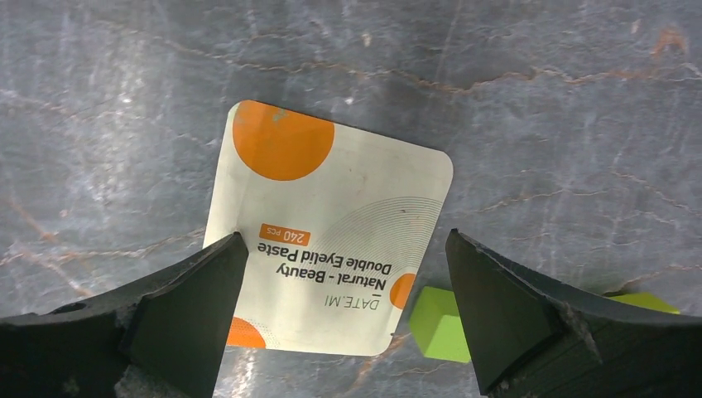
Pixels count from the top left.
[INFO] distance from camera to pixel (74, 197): 0.14 metres
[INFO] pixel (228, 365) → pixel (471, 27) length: 0.19 metres
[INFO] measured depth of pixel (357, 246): 0.16 metres
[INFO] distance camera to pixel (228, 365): 0.18 metres
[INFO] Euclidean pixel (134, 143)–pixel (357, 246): 0.10 metres
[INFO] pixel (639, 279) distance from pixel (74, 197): 0.29 metres
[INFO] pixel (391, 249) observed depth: 0.17 metres
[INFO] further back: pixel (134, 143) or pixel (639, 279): pixel (639, 279)
